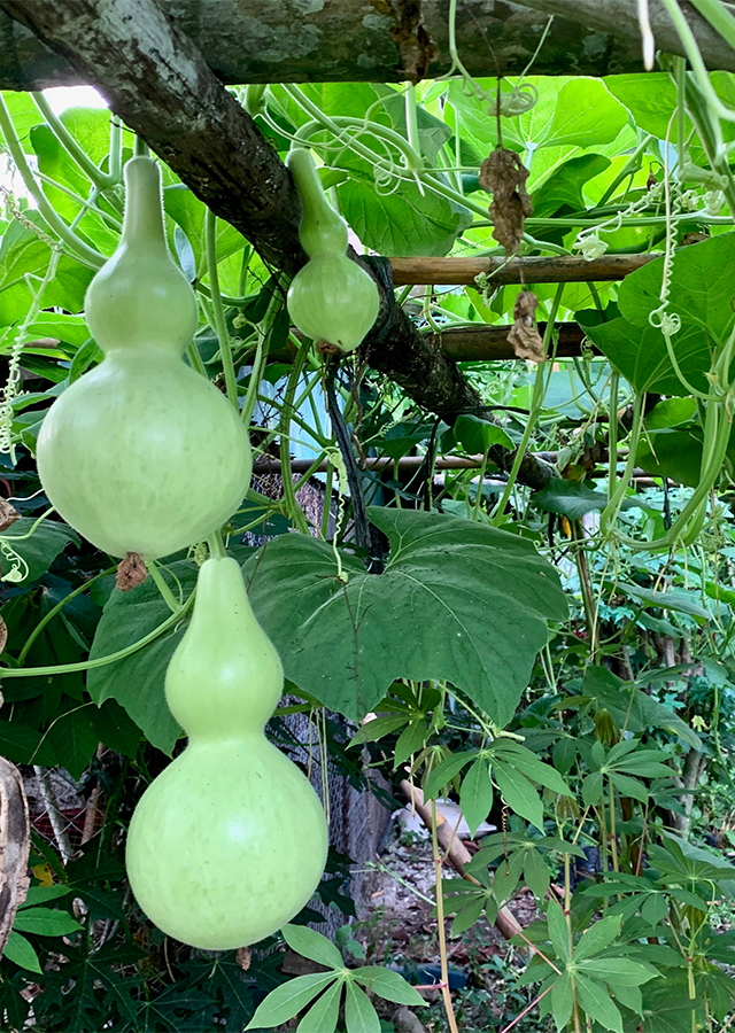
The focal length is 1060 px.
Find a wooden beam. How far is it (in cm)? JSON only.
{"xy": [515, 271], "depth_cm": 125.8}
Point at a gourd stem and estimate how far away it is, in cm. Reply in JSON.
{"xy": [218, 307], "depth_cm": 90.4}
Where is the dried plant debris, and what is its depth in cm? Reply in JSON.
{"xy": [507, 196], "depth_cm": 81.5}
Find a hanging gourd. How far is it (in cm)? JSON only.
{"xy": [144, 405], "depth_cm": 71.4}
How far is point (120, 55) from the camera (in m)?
0.66
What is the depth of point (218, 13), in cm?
70.8
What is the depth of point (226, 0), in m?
0.71
